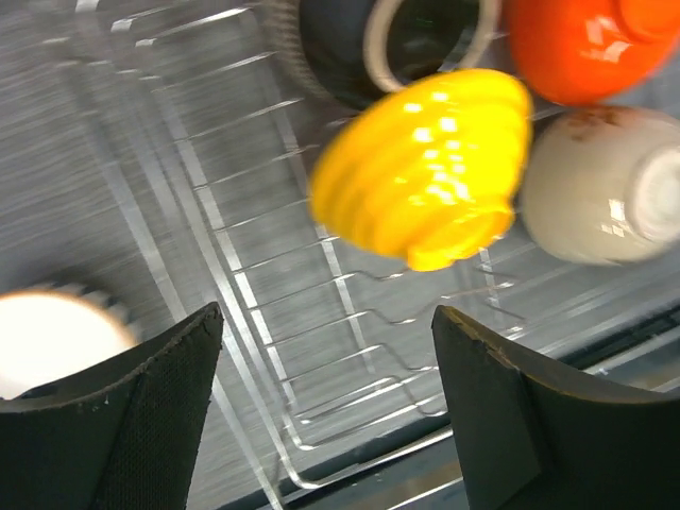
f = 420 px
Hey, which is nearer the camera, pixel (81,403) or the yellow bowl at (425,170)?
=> Pixel (81,403).
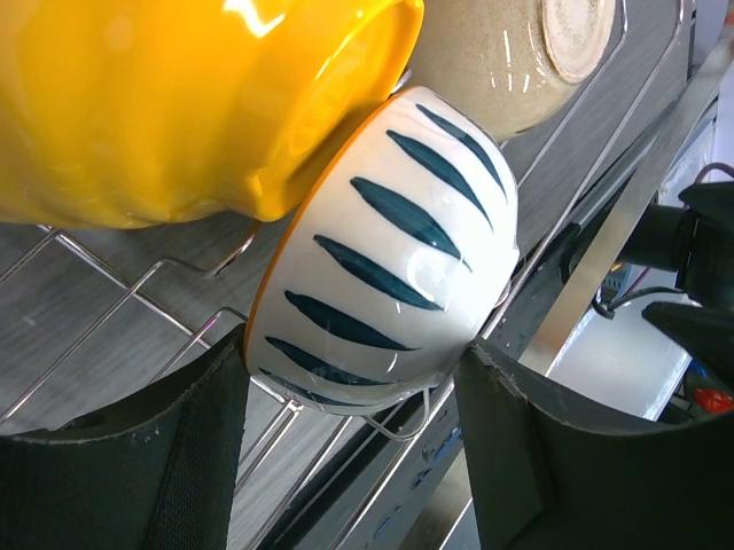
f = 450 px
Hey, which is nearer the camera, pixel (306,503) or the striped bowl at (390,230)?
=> The striped bowl at (390,230).
